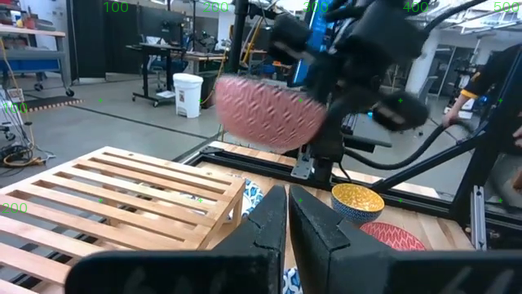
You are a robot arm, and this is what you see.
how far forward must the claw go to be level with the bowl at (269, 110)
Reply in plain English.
Estimated 140 millimetres.
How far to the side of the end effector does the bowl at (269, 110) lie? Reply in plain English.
Around 5 millimetres left.
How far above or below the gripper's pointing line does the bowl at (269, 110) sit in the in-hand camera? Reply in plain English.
7 millimetres up in the tool frame.
